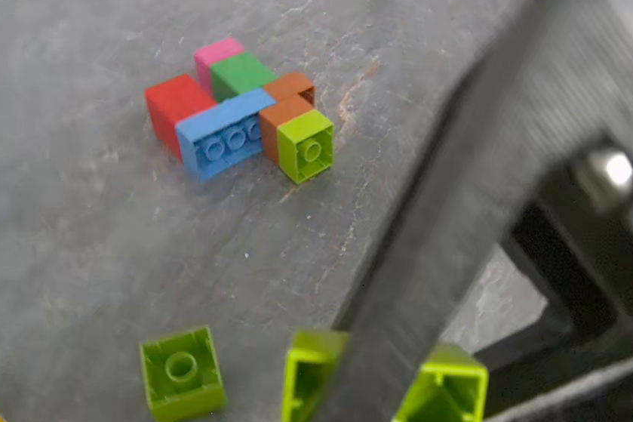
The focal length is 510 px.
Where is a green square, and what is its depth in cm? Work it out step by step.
Location: (183, 387)
Edge pixels: (171, 336), (191, 417)
Apparent span = sqrt((191 - 171)**2 + (417 - 336)**2) = 83 px
Real span ~ 3.7 cm
Depth = focal length * real span / apparent span = 510 * 3.7 / 83 = 22.7 cm
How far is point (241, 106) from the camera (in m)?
0.326
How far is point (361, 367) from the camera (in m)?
0.068
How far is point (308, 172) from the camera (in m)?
0.341
